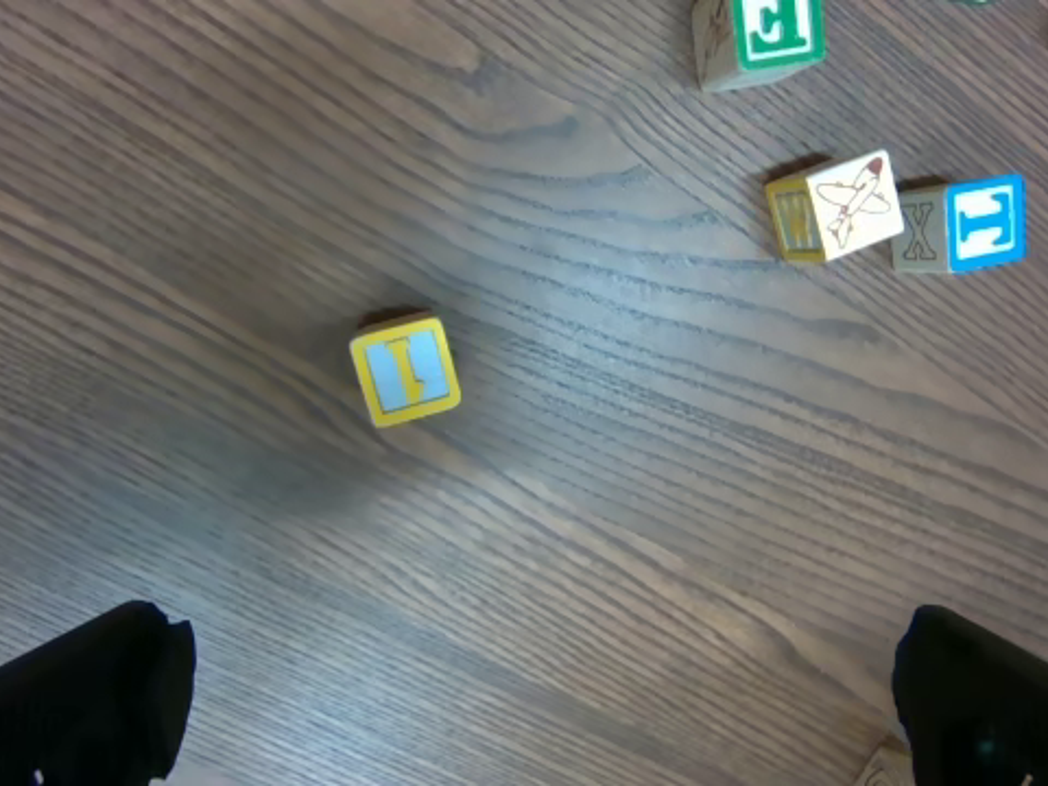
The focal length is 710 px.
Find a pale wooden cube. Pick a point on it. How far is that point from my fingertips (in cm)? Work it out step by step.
Where the fingertips would meet: at (512, 645), depth ≈ 9.5 cm
Pale wooden cube: at (760, 36), depth ≈ 22.2 cm
Ahead = object depth − fingertip depth = 22.2 − 9.5 = 12.7 cm
Right of the fingertips ≈ 7.7 cm
Down from the fingertips ≈ -14.7 cm
Total distance = √(ahead² + right² + down²) = √(12.7² + 7.7² + (-14.7)²) = 20.9 cm
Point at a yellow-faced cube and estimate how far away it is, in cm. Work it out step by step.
Position in the image: (400, 352)
Opposite edges: (392, 322), (419, 417)
Size in the image = √((419 − 392)² + (417 − 322)²) = 99 px
True size ≈ 3.1 cm
Depth = focal length × true size / size in the image = 710 × 3.1 / 99 = 22.2 cm
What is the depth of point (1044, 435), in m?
0.30
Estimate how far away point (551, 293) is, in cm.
25.8
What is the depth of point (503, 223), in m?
0.25
